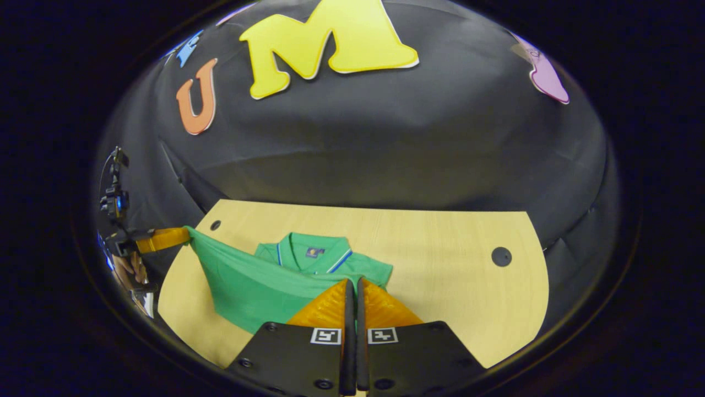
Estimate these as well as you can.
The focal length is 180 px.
Guess how far pixel (x=369, y=239) is from the lens. Measure in mm. Answer: 378
How far is pixel (x=232, y=204) to pixel (x=385, y=144), in mm? Answer: 625
Is it more than 900 millimetres from the camera to pixel (x=232, y=204)? Answer: nope
Give the depth of pixel (x=464, y=255) relative to the camera. Measure in mm. Answer: 292
Is the distance from the camera to pixel (x=385, y=144) smaller than the distance from the camera to pixel (x=381, y=237)? Answer: yep
Distance of pixel (x=381, y=237) relative to pixel (x=364, y=75), in mm? Answer: 359
please estimate depth for pixel (x=364, y=75)
Measure in mm. Answer: 217
